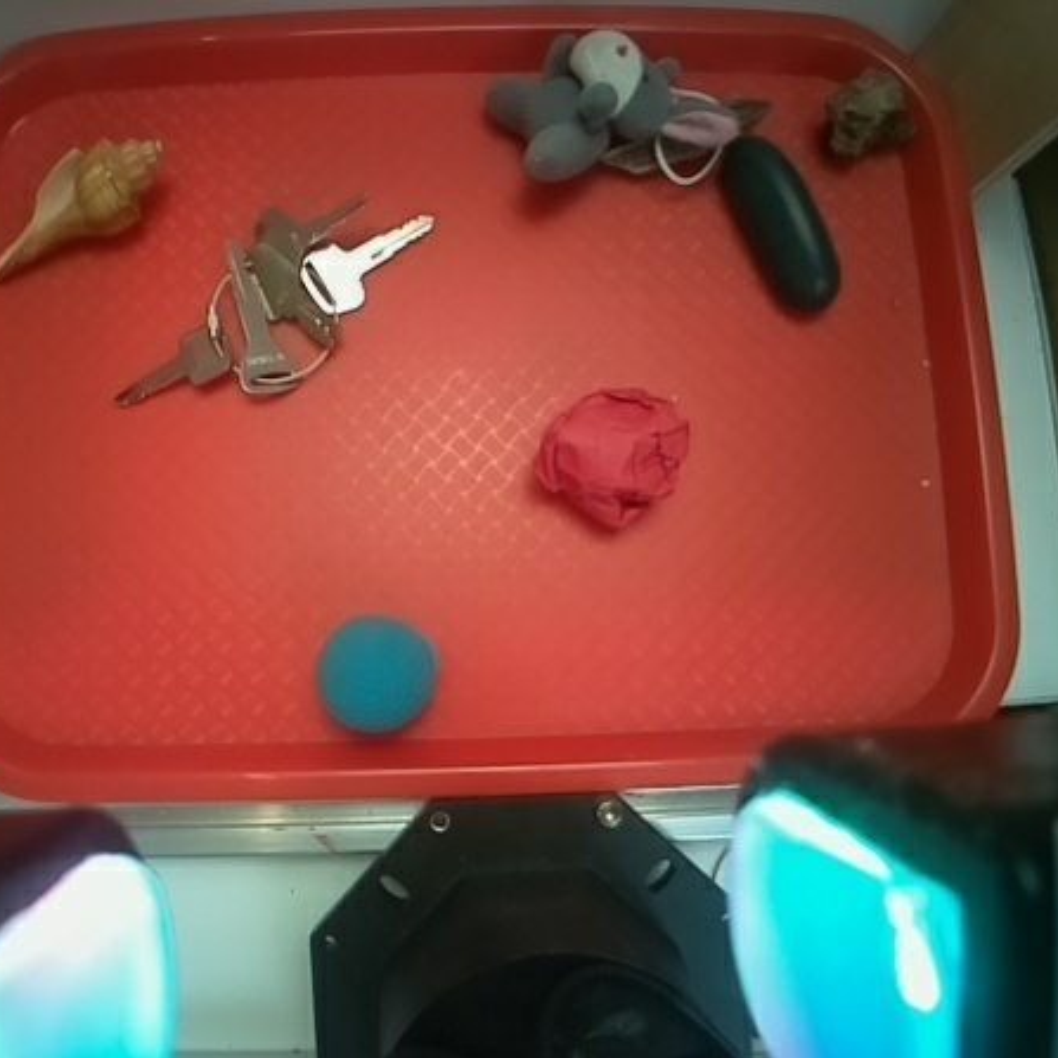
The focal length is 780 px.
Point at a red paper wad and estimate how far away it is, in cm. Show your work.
Location: (614, 453)
Opposite edges: (558, 414), (672, 490)
Apparent size = √((672 − 558)² + (490 − 414)²) = 137 px
Physical size ≈ 4.6 cm
Distance = focal length × physical size / apparent size = 780 × 4.6 / 137 = 26.2 cm
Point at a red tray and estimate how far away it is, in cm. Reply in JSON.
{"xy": [450, 545], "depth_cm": 29.2}
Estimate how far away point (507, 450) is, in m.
0.295
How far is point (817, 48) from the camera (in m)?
0.294
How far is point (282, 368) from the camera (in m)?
0.292
